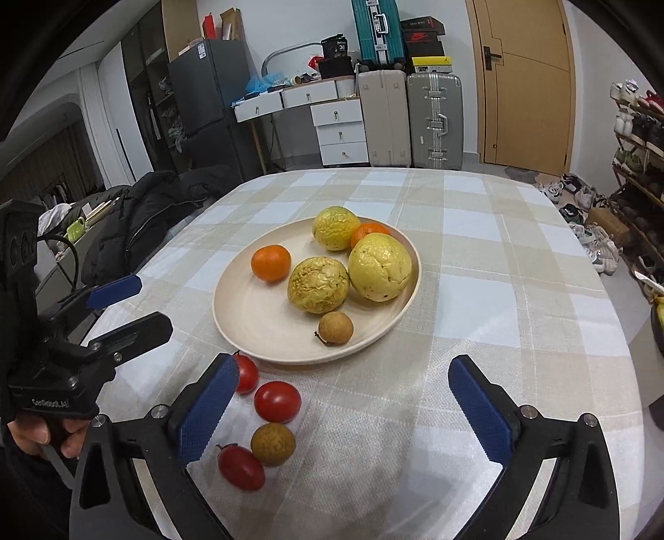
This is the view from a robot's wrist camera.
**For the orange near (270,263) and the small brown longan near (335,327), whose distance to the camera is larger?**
the orange

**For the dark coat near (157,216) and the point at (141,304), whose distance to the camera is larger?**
the dark coat near (157,216)

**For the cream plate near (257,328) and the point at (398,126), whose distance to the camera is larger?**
the point at (398,126)

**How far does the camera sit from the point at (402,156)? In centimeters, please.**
around 208.4 cm

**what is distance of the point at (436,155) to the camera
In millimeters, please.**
around 2038 mm

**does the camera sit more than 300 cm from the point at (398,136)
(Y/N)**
N

